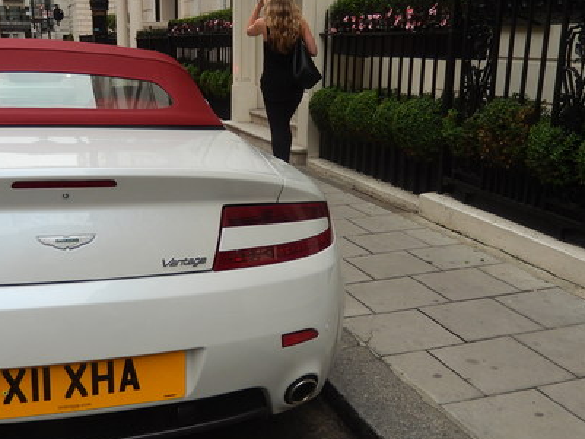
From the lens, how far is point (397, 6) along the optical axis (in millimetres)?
6175

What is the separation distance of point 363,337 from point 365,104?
141 inches

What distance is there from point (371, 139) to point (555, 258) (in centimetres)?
263

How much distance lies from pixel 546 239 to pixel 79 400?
3481 mm

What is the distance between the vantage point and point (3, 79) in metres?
2.96

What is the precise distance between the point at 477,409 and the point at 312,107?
546cm

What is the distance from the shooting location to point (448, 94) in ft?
18.1

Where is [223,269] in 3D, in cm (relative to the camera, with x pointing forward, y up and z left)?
(205, -15, 22)

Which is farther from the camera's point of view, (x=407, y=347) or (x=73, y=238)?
(x=407, y=347)

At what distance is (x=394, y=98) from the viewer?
6.33 m

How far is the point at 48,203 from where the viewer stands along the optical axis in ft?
6.12

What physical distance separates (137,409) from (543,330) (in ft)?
7.91

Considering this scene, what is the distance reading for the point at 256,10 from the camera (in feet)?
21.6

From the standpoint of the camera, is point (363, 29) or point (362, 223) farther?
point (363, 29)

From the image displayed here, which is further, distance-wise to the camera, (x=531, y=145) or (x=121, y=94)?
(x=531, y=145)

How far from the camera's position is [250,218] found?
2135mm

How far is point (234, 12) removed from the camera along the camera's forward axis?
11.0 metres

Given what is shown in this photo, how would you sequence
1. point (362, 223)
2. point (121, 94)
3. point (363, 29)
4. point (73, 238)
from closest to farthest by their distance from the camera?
1. point (73, 238)
2. point (121, 94)
3. point (362, 223)
4. point (363, 29)

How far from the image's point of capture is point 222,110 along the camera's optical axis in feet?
40.0

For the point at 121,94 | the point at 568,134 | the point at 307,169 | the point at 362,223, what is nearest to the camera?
the point at 121,94

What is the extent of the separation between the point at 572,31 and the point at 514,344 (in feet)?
6.94

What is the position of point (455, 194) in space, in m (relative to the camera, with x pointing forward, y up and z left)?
(5.54, 0.21, -1.34)

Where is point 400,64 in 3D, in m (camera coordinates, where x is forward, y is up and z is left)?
(6.21, 1.45, -1.00)
